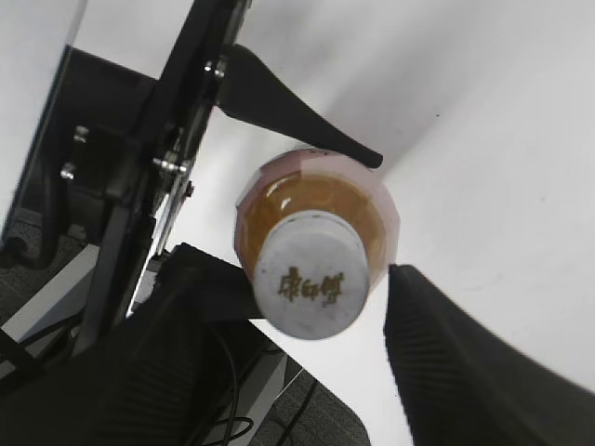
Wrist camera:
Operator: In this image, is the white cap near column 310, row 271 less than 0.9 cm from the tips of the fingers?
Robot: no
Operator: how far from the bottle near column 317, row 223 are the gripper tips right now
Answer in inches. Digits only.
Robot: 1.0
